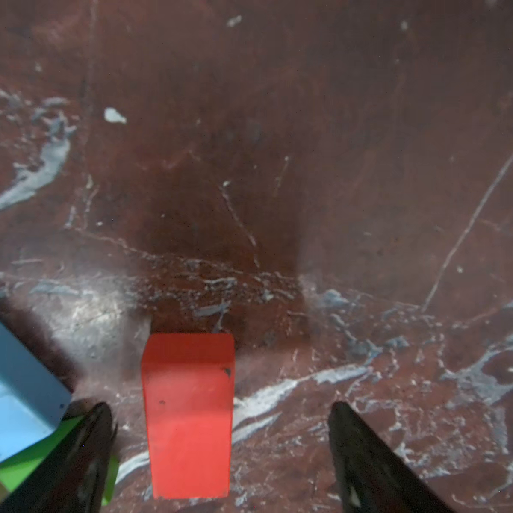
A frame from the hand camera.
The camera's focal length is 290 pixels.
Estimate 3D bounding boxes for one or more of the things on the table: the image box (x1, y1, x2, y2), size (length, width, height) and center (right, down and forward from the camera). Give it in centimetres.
red block: [141, 334, 235, 499], [6.3, 2.9, 1.5], [-2.4, 5.4, 10.5] cm

